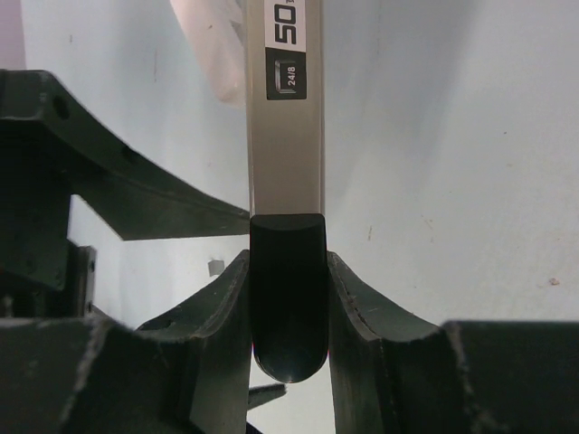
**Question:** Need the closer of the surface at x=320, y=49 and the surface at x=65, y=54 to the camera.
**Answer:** the surface at x=320, y=49

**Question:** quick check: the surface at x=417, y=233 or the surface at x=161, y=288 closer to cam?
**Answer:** the surface at x=417, y=233

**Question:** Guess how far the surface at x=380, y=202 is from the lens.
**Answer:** 0.229 m

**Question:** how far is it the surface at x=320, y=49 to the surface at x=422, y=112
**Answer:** 0.107 m

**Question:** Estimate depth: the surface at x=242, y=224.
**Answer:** 0.193 m

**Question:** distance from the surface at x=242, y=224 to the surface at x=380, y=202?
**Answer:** 0.092 m

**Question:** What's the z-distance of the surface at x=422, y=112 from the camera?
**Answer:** 0.204 m

